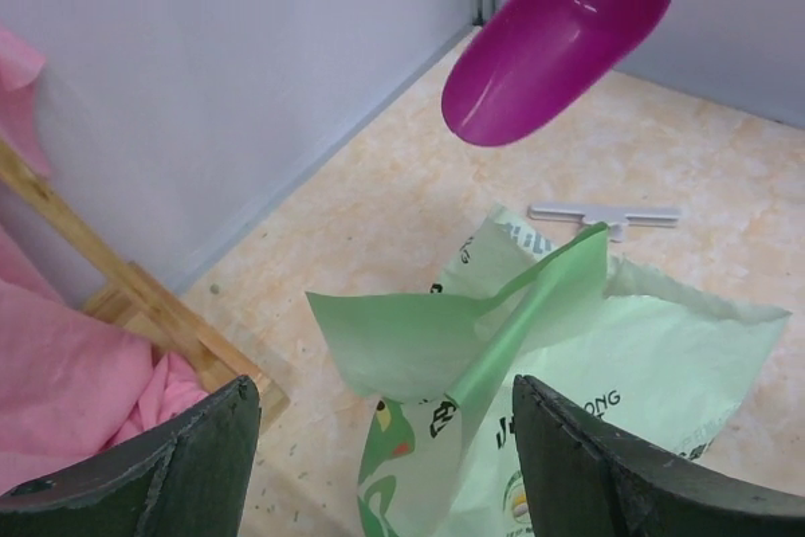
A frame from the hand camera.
Which side border of the image, left or right, has more space between it and the pale green bag at <663, 356>? Answer: left
Would the pale green bag at <663, 356> have to move leftward in the picture to reach its centre? Answer: yes
